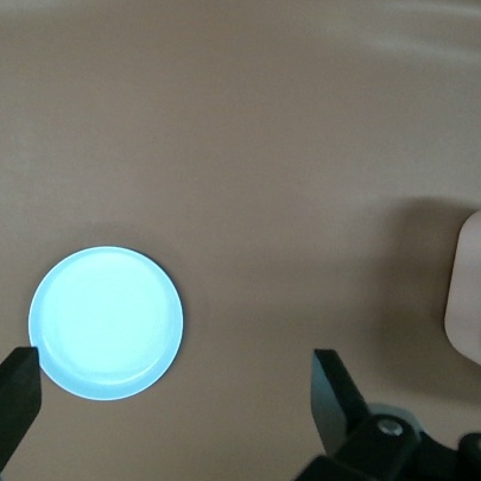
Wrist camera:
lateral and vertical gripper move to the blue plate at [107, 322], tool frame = 11 centimetres left, 12 centimetres down
